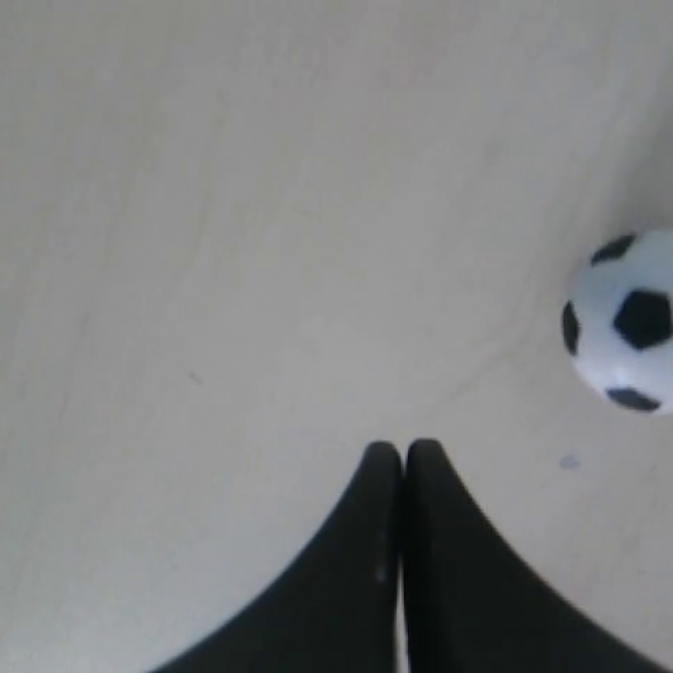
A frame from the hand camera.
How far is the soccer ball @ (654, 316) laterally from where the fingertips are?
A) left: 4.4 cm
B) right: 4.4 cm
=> B)
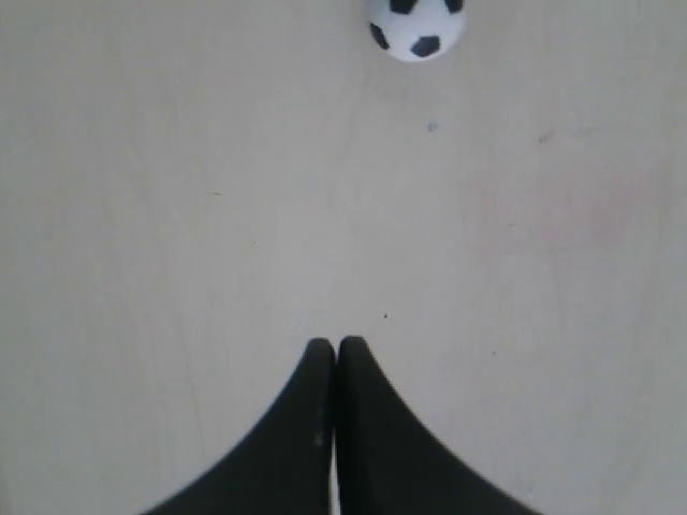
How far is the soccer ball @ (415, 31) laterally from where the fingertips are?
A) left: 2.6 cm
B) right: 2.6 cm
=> B)
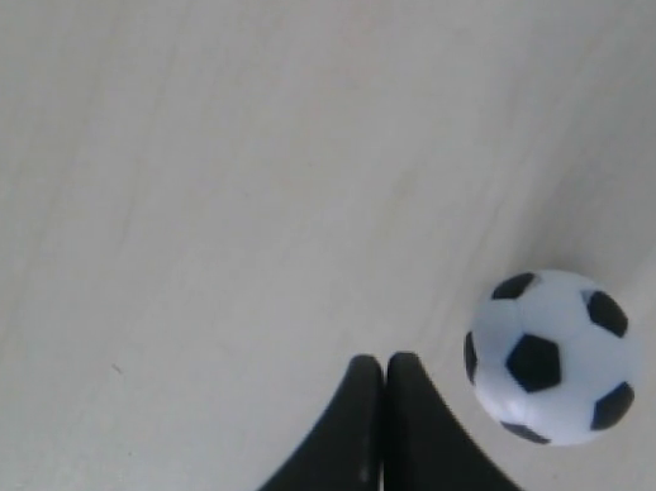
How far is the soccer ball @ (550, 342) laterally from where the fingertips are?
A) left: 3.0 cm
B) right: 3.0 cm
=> B)
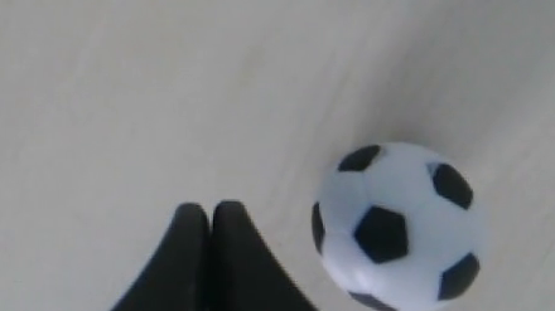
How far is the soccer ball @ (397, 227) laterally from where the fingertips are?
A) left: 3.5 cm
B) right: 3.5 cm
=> B)
